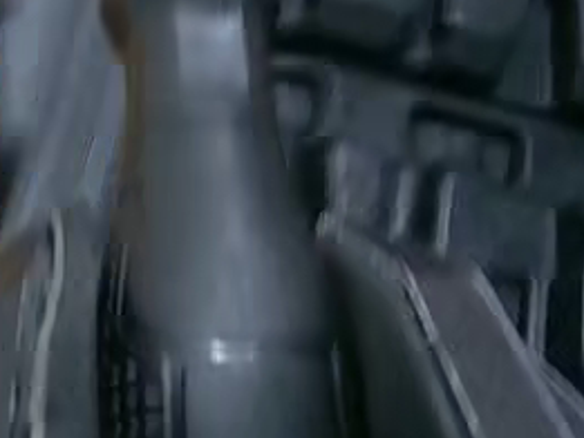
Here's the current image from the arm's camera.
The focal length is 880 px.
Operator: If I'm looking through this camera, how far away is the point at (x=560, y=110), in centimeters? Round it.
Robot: roughly 19 cm
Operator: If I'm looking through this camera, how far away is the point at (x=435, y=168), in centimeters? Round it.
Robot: roughly 18 cm
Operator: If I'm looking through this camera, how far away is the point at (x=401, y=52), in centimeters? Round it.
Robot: roughly 19 cm
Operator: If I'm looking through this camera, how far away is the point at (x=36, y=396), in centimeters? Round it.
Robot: roughly 6 cm
